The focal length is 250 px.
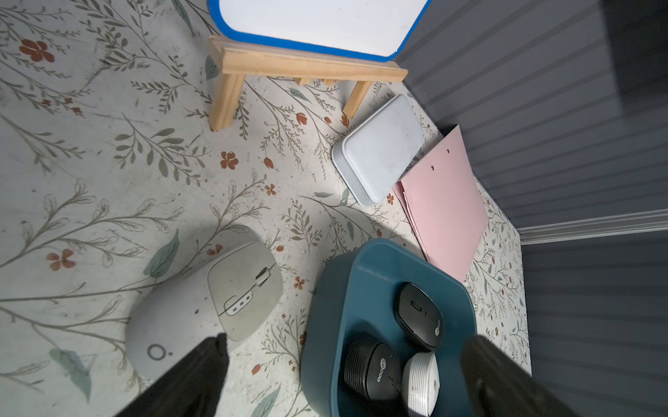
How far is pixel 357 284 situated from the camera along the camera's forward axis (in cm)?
29.7

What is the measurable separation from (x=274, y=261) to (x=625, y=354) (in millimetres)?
843

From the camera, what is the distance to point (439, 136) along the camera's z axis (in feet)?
1.75

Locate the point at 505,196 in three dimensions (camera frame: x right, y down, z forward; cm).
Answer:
(49.4, -3.2, 70.5)

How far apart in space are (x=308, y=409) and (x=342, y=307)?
0.11 meters

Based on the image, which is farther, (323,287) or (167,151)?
(323,287)

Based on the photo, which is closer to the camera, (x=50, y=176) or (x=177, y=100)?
(x=50, y=176)

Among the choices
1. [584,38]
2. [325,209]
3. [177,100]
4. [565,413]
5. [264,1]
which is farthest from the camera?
[584,38]

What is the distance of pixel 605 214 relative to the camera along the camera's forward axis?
65.7 cm

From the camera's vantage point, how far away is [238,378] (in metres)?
0.20

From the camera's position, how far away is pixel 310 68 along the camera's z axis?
20.1 centimetres

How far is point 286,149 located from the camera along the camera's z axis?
276mm

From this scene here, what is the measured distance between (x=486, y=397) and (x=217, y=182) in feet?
0.73

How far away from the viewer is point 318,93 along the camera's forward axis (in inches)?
12.75

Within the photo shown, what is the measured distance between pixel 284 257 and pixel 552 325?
81.5 centimetres

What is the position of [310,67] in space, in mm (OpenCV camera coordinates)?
(-18, -107, 202)

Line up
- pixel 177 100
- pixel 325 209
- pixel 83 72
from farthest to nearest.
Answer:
pixel 325 209 → pixel 177 100 → pixel 83 72

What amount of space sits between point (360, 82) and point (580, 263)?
0.81m

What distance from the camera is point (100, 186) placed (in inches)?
6.81

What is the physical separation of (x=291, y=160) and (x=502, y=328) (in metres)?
0.58

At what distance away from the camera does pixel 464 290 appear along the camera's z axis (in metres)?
0.34

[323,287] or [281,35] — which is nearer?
[281,35]

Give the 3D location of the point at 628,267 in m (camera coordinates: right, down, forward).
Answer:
(0.747, 0.140, 0.611)
